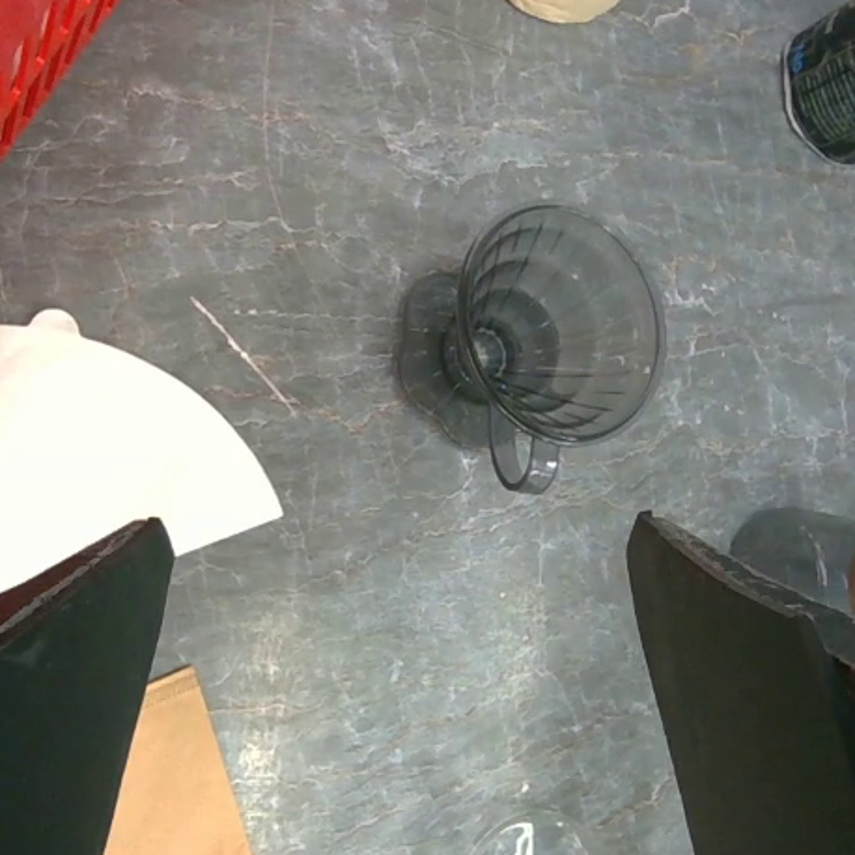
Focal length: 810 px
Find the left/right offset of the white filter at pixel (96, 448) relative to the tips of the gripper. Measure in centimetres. Left: 12.7 centimetres
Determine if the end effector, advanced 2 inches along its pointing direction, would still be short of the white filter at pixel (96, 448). Yes
